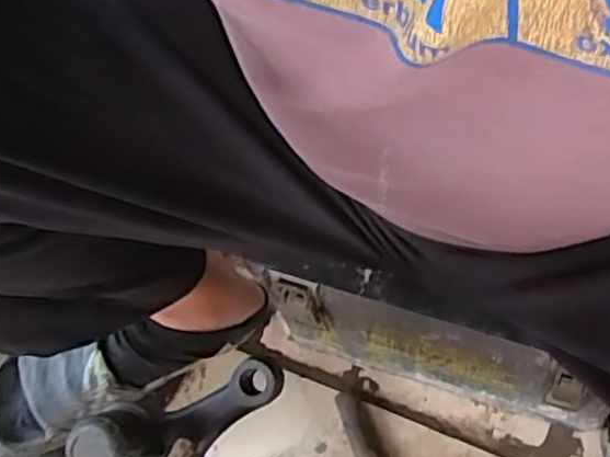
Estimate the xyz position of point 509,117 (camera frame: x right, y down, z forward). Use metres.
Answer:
(0.082, -0.045, 0.280)

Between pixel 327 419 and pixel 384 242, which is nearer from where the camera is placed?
pixel 384 242

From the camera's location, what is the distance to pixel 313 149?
40.2 cm

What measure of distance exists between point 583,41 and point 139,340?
57.6 cm

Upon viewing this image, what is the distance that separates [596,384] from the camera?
0.399m

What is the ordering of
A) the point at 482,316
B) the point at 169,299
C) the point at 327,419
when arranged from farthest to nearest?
the point at 327,419
the point at 169,299
the point at 482,316

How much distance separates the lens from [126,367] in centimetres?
73.8

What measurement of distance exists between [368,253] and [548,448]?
0.355 metres

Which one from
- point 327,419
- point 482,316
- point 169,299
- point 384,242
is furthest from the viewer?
point 327,419

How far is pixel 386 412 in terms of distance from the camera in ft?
2.487

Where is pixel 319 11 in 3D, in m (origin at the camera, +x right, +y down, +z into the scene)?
(0.007, -0.078, 0.272)

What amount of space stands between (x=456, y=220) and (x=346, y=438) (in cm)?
43.5

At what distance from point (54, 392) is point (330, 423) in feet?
0.881

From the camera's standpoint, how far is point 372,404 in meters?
0.763

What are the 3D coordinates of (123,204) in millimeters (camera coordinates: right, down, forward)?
(-110, -13, 485)

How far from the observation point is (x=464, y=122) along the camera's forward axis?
11.74 inches

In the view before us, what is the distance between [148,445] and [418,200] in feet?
0.696

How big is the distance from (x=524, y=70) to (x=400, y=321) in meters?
0.390

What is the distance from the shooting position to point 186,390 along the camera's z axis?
81.1cm

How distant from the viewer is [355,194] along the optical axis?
419mm

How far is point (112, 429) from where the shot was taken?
1.375 ft

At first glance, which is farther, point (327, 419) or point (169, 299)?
point (327, 419)
